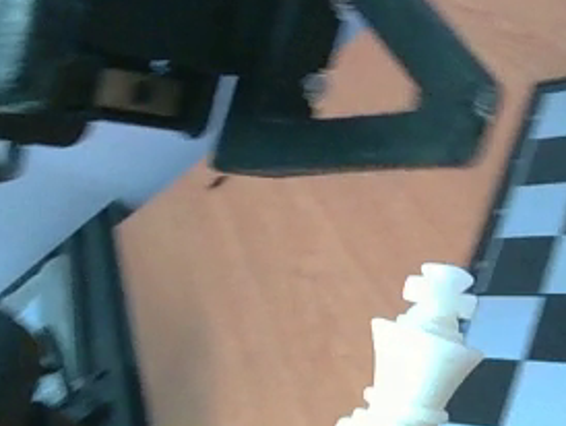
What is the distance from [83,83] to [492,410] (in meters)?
0.23

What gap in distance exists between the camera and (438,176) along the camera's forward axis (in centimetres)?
46.1

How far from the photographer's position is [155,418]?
48.0 centimetres

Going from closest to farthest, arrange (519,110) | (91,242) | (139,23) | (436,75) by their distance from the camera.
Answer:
(436,75)
(139,23)
(519,110)
(91,242)

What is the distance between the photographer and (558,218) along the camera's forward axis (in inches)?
14.38

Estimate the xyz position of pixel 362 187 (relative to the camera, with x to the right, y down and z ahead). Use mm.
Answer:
(50, -16, 501)

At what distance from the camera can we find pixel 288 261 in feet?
1.64

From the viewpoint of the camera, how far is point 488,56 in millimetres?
508

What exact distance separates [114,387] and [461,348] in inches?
17.98

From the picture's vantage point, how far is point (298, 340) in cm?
44.6

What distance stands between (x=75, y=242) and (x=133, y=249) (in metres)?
0.09

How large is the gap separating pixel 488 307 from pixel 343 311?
0.10 metres

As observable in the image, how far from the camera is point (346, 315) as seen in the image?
435 millimetres

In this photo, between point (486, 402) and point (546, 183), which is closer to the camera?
point (486, 402)

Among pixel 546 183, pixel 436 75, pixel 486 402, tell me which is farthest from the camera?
pixel 546 183

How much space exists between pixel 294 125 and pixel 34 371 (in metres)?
0.28

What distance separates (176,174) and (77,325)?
0.17 m

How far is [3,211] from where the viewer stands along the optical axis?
0.70m

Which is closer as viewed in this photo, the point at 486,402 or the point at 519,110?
the point at 486,402

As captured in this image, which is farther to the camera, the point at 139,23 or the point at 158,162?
the point at 158,162

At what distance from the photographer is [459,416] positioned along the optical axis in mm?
330

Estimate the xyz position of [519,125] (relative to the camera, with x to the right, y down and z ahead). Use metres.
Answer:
(0.126, -0.047, 0.424)

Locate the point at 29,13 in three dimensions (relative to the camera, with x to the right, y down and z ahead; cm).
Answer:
(-2.4, -1.9, 8.0)
